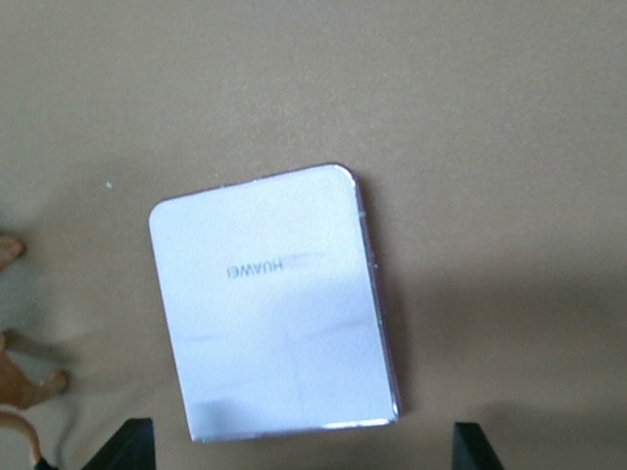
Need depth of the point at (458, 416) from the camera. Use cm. 16.9
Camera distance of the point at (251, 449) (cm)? 18.7
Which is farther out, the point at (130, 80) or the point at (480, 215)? point at (130, 80)
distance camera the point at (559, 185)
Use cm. 16.1
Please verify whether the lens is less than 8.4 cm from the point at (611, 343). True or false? False
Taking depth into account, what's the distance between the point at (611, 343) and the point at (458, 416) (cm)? 5.6
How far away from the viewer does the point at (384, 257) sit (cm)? 17.5
